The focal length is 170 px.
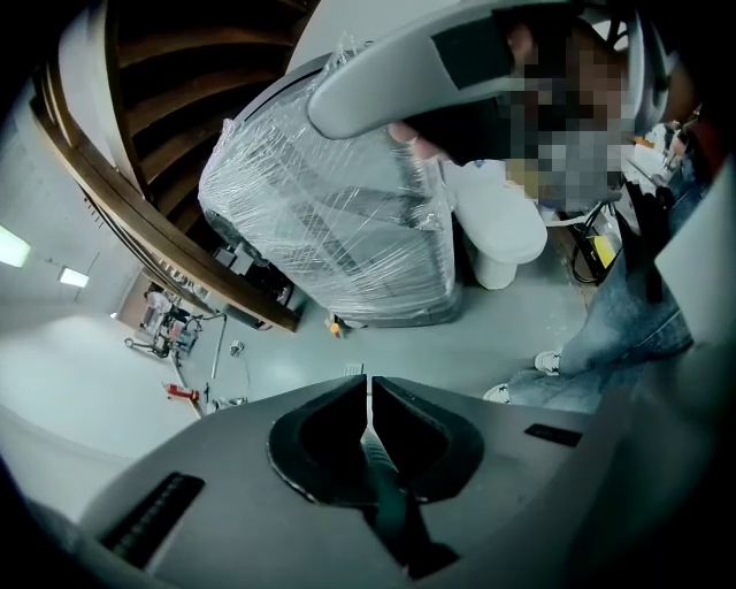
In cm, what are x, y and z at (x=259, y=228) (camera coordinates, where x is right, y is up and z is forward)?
(-32.7, 20.0, 45.9)

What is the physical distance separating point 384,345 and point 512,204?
98.0 centimetres

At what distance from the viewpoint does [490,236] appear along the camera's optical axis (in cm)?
59.4

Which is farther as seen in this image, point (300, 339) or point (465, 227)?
point (300, 339)

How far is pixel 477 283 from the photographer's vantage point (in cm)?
95.2

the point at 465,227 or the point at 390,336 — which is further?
the point at 390,336

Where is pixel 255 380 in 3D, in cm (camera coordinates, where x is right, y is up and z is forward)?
(-99.5, -76.7, 130.9)

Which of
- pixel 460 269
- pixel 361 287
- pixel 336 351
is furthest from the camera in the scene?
pixel 336 351

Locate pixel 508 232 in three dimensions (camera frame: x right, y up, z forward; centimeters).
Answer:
(55.7, 24.3, 55.7)

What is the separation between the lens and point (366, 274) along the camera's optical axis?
23.49 inches

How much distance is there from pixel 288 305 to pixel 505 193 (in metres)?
1.785

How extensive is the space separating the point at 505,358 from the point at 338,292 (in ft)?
2.874

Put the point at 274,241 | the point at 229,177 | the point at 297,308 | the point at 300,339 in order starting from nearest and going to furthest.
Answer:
the point at 229,177 < the point at 274,241 < the point at 300,339 < the point at 297,308

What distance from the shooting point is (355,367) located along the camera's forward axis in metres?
1.025

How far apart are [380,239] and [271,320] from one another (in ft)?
3.532

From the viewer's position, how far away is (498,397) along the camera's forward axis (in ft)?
2.102

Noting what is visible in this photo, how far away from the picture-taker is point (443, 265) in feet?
1.936

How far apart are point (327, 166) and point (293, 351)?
4.287ft

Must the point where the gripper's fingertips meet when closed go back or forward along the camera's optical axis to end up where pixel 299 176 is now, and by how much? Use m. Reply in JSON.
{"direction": "forward", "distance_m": 0.224}

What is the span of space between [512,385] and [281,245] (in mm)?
1152

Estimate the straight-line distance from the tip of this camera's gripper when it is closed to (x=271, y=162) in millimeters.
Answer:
450

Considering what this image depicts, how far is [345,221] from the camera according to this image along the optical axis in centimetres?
43.2

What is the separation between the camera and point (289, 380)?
46.31 inches

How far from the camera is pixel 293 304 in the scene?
154.4cm

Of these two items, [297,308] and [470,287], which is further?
[297,308]

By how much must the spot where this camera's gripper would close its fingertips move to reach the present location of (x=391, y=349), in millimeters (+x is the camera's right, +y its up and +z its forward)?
(133, -268, 881)

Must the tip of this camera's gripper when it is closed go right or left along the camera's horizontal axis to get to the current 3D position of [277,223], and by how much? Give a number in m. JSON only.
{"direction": "left", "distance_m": 0.262}
